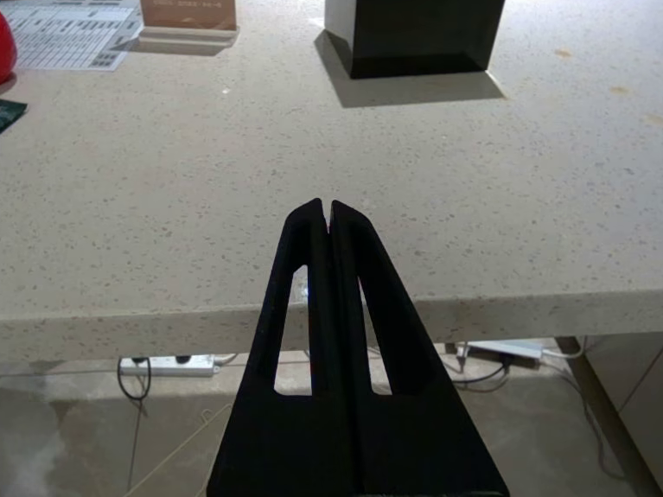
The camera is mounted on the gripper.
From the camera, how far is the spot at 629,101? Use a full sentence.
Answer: From the lens, the spot at 629,101 is about 20.3in away.
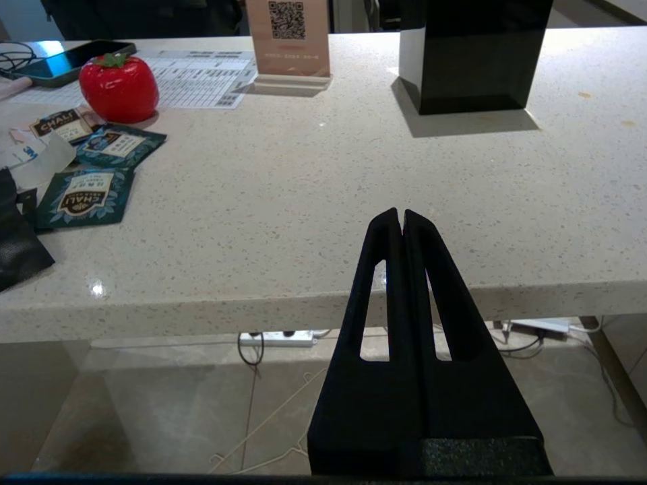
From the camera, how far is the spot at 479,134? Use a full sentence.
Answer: From the lens, the spot at 479,134 is about 18.8in away.
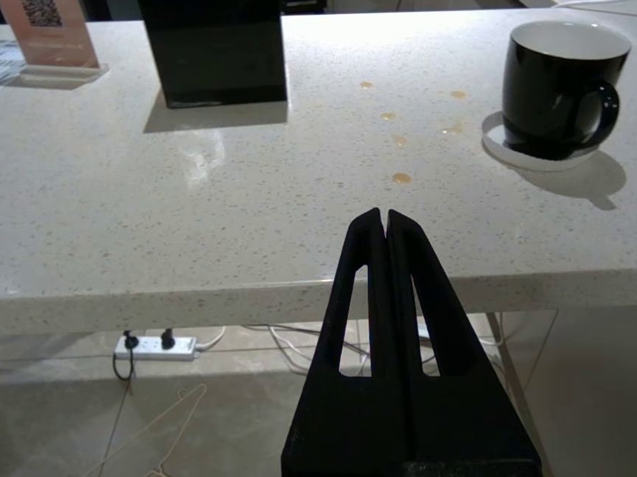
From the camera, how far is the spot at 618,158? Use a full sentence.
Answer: From the lens, the spot at 618,158 is about 16.8in away.
